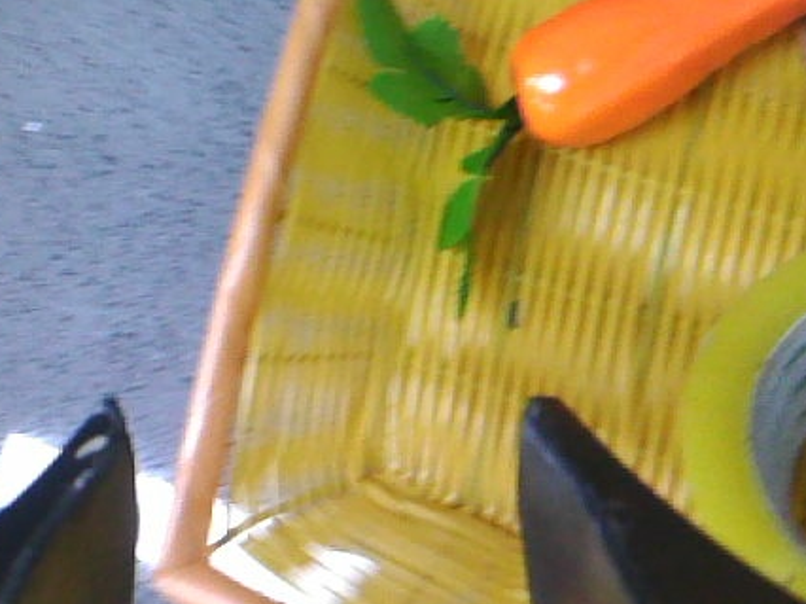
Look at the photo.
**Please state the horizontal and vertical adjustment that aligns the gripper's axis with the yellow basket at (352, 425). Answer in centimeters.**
1.5 cm to the right, 9.3 cm down

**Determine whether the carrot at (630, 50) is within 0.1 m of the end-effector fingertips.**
No

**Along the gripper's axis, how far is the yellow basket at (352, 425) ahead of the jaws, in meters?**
0.154 m

